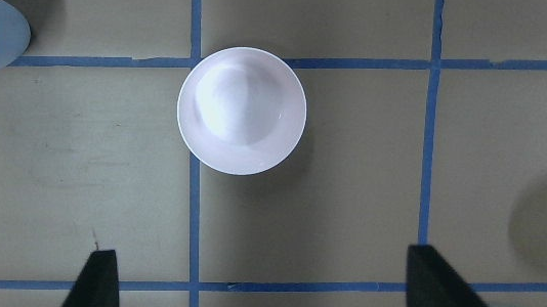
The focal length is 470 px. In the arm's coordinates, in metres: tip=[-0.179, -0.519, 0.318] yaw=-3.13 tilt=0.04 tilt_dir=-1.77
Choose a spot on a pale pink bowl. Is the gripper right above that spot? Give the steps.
Pale pink bowl: pixel (243, 111)
Where the gripper would land: (234, 121)
Error right in the picture ~ 0.008 m
Error up in the picture ~ 0.010 m
Picture right, in the arm's axes = (cos(yaw), sin(yaw)) = (cos(-3.13), sin(-3.13)) = (-1.000, -0.012)
Picture up, in the arm's axes = (-sin(yaw), cos(yaw)) = (0.012, -1.000)
Move = error right * picture right + error up * picture up = 0.008 * (-1.000, -0.012) + 0.010 * (0.012, -1.000) = (-0.008, -0.010) m
Target = tip + move = (-0.179, -0.519) + (-0.008, -0.010) = (-0.187, -0.529) m
Length of the move = sqrt((-0.008)**2 + (-0.010)**2) = 0.013 m
Lined up (within 0.02 m)? 0.013 < 0.02, so yes
